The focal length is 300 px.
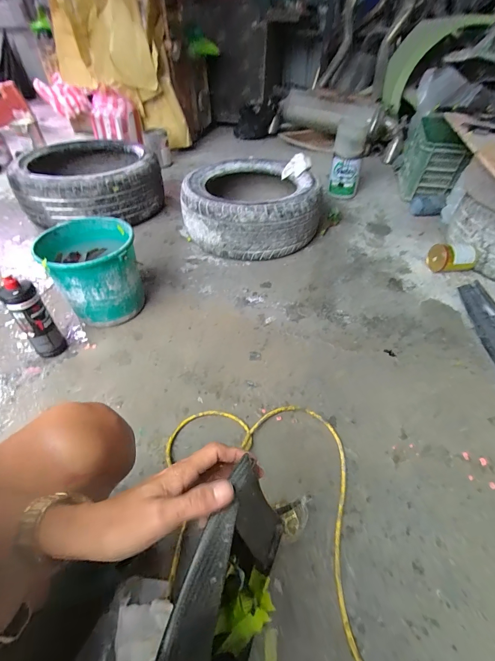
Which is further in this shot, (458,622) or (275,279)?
(275,279)

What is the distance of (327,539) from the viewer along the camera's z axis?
0.604m

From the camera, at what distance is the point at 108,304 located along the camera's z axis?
3.155 ft

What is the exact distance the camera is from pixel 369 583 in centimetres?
55.7

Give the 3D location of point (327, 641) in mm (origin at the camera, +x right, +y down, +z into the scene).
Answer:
(129, 499, 496)

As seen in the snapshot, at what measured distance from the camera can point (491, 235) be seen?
115.9cm

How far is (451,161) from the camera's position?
1550 mm

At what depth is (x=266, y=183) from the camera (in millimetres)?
1601

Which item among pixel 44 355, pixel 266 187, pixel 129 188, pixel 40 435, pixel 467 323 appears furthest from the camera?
pixel 266 187

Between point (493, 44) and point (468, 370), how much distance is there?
6.327ft

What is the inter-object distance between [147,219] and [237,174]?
1.817ft

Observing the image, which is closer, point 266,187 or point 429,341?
point 429,341

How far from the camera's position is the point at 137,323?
1049 mm

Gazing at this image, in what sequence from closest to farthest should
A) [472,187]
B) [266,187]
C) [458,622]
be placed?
[458,622]
[472,187]
[266,187]

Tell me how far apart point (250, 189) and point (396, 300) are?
969 mm

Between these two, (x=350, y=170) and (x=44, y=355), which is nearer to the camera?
(x=44, y=355)

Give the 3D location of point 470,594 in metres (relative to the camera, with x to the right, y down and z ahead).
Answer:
(0.391, 0.462, 0.539)

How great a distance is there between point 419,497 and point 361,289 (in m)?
0.737

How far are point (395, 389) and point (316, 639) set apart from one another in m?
0.567

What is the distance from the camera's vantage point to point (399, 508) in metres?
0.628

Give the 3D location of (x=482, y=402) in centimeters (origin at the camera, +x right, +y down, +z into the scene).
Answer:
(62.9, 19.2, 81.7)

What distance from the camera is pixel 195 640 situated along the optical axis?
0.226 meters

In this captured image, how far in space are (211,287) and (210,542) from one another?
101.9 cm
